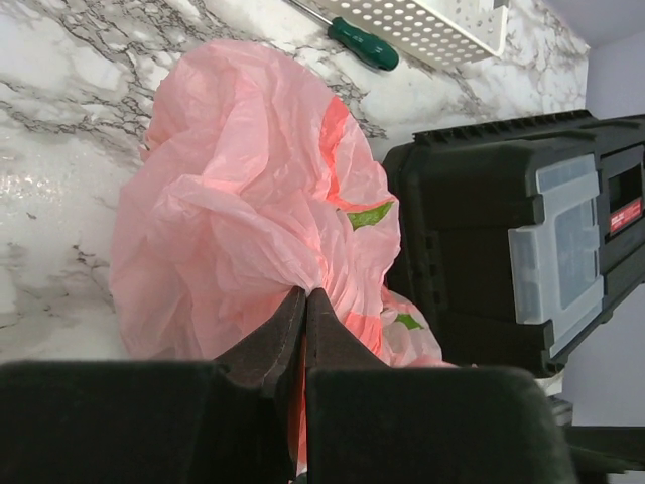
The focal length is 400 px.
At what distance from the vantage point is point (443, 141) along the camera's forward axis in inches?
13.44

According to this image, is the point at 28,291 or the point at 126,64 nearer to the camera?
the point at 28,291

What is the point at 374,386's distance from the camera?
32mm

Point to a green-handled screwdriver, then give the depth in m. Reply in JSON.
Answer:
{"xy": [365, 44], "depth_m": 0.413}

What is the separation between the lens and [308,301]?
12.8 cm

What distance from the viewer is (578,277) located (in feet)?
1.03

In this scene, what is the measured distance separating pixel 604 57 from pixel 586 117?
449mm

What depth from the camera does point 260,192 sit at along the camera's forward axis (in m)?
0.17

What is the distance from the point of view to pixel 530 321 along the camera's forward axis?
0.28 meters

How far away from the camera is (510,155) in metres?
0.27

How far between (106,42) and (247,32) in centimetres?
12.1

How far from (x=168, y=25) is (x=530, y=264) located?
332mm

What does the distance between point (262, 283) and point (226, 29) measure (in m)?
0.29

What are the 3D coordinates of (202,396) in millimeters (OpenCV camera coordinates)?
(-11, 13, 35)

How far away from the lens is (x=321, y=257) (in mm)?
156

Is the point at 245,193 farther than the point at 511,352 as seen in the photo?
No

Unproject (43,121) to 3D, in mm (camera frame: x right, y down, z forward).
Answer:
(-194, -86, 269)
